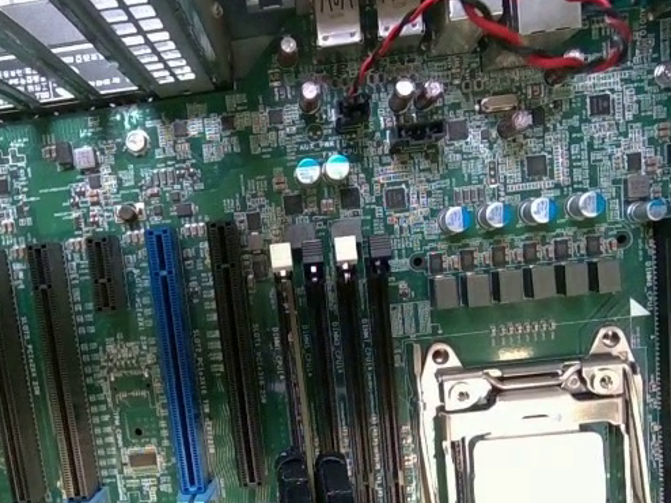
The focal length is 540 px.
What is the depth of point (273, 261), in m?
0.163
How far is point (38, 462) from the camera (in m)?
0.191
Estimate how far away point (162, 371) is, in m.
0.187
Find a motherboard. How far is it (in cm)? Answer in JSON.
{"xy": [132, 397], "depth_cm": 18.8}
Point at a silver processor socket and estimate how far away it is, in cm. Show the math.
Pixel: (541, 464)
Opposite edges: (423, 475), (646, 452)
Apparent span = √((646 - 423)² + (475 - 452)²) = 224 px
True span ≈ 7.3 cm
Depth = focal length × true span / apparent span = 540 × 7.3 / 224 = 17.6 cm
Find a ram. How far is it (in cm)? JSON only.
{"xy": [300, 385], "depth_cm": 17.8}
